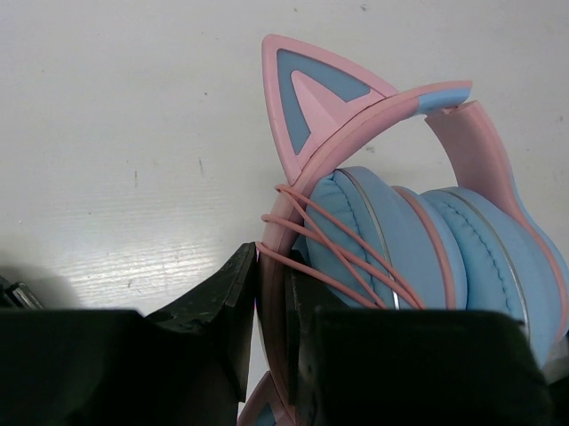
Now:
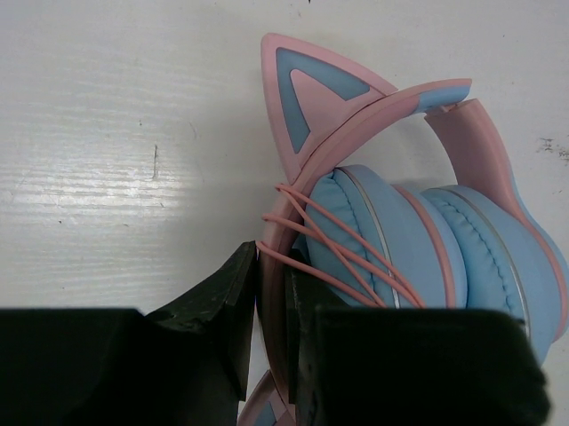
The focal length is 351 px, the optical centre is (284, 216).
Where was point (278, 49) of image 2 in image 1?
moved
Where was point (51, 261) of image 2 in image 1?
[84, 234]
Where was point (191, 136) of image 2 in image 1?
[151, 164]
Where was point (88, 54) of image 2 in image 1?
[100, 133]
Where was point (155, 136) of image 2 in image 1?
[133, 166]
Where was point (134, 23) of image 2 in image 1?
[121, 116]
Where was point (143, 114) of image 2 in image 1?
[127, 157]
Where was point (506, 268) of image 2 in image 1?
moved
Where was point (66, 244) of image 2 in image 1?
[91, 224]
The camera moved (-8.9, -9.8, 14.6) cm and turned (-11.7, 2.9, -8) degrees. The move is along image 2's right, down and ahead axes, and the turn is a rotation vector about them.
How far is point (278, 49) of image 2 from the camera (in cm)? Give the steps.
Same point in image 1: it moved, so can't triangulate
Estimated depth ≈ 12.7 cm
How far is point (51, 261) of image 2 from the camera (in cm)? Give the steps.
Same point in image 1: (84, 234)
Lens distortion: small
Without the rotation = (84, 234) rotated by (11.7, -2.9, 8) degrees = (60, 131)
Shift in y = 131 - 261 = -130 px
Pixels from centre = 131 - 216 = -85 px
Depth = (focal length × move down - pixels from centre × move ahead) / shift = (351 × (-9.8) - (-85) × 14.6) / (-130) = (-3439.8 - (-1241)) / (-130) = -2198.8 / (-130) = 16.9 cm
